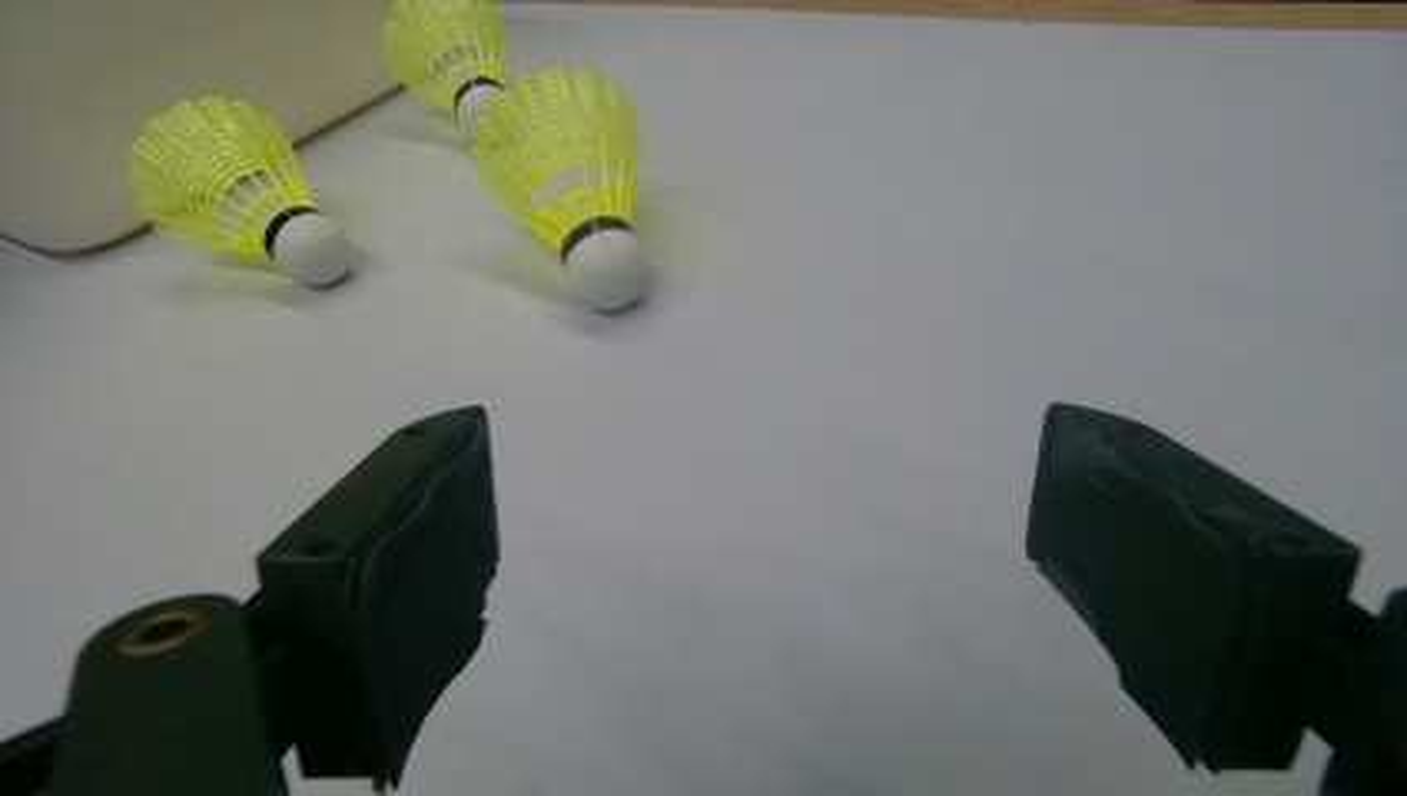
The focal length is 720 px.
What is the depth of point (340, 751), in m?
0.066
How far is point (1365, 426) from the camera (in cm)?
17.5
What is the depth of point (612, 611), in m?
0.164
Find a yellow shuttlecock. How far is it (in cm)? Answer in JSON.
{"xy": [217, 180], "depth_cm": 26.8}
